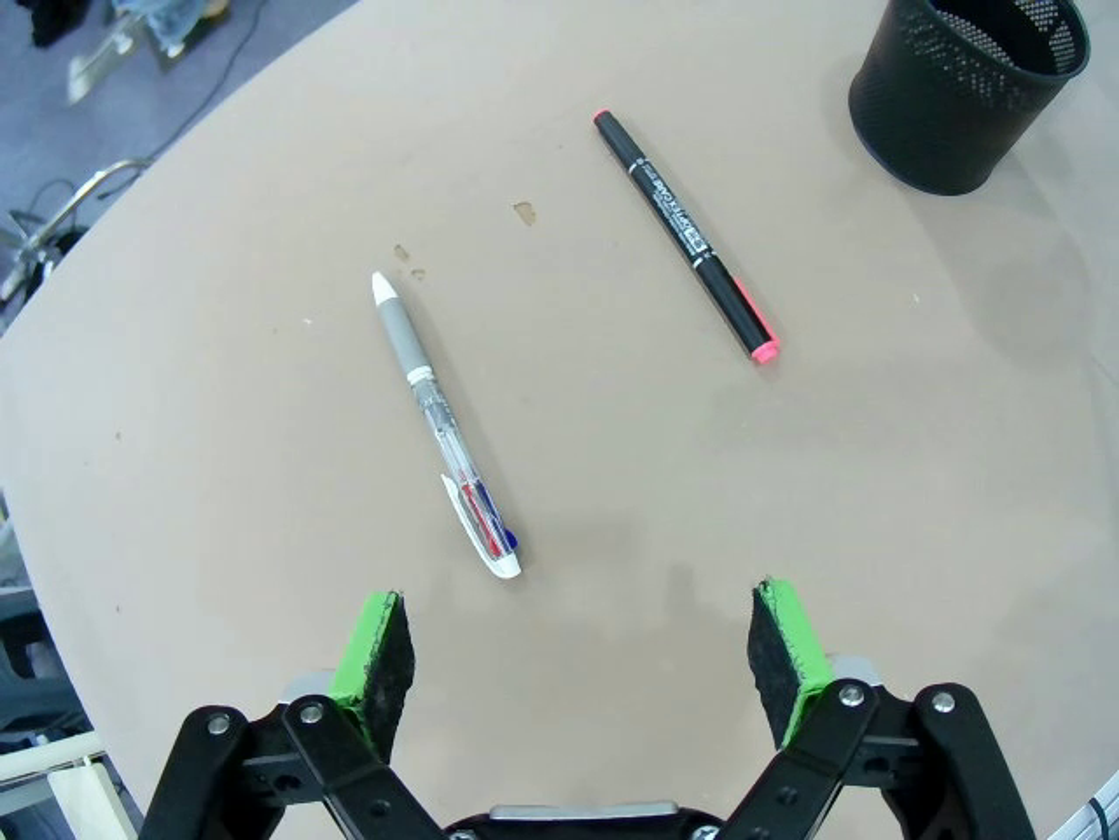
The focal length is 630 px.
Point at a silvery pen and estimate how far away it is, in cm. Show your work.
Pixel: (444, 431)
Edge pixels: (372, 286), (511, 579)
Span in the image = √((511 − 372)² + (579 − 286)²) = 324 px
Physical span ≈ 13.7 cm
Distance from the camera = focal length × physical span / span in the image = 630 × 13.7 / 324 = 26.6 cm
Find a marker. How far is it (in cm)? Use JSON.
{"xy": [684, 233], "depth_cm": 24.8}
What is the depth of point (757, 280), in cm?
24.8
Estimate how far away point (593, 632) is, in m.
0.242
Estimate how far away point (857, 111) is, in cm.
24.3
